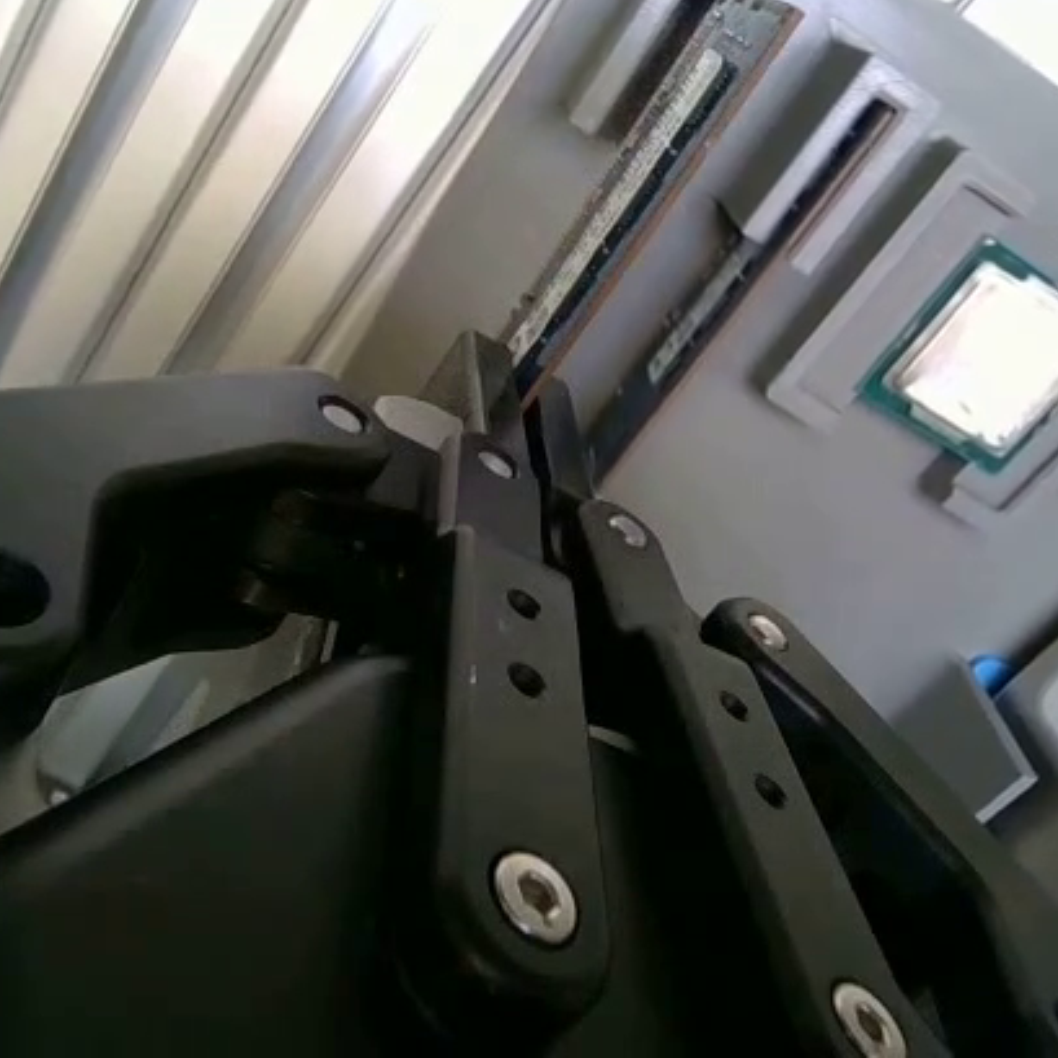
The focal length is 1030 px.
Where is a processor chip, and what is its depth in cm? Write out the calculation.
Position in the image: (1002, 345)
Edges: (929, 435), (1057, 286)
Size in pixels = √((1057 - 929)² + (435 - 286)²) = 196 px
True size ≈ 3.6 cm
Depth = focal length · true size / size in pixels = 1030 · 3.6 / 196 = 18.9 cm
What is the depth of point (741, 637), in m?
0.11
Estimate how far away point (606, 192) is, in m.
0.14
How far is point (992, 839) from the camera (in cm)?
9.7
